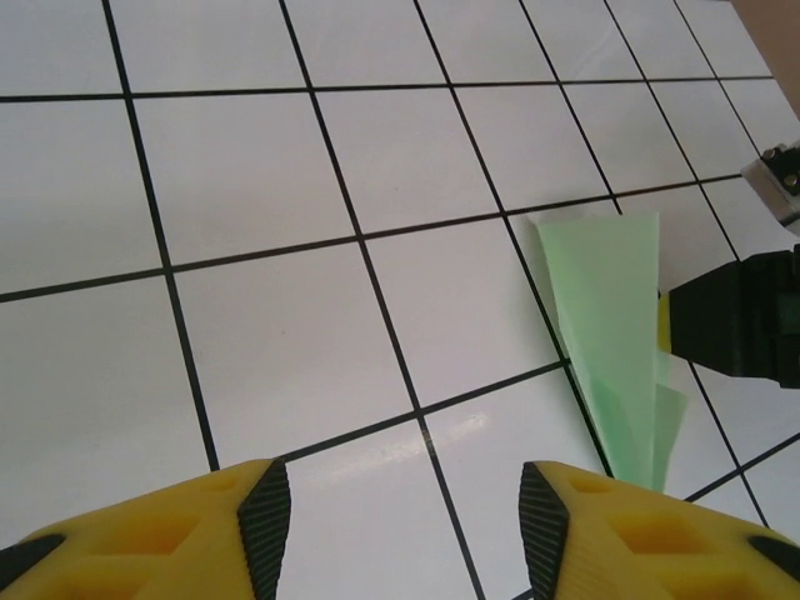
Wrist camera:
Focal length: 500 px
Input: what's the side-to-side gap from the fingers to the pale green paper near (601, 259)
Answer in a sentence.
Output: Centering the tool tip on the pale green paper calls for a sideways translation of 11.9 centimeters to the right.
Input: Give the depth of the pale green paper relative to the camera. Tell me briefly.
Output: The pale green paper sits 29.4 centimeters from the camera.
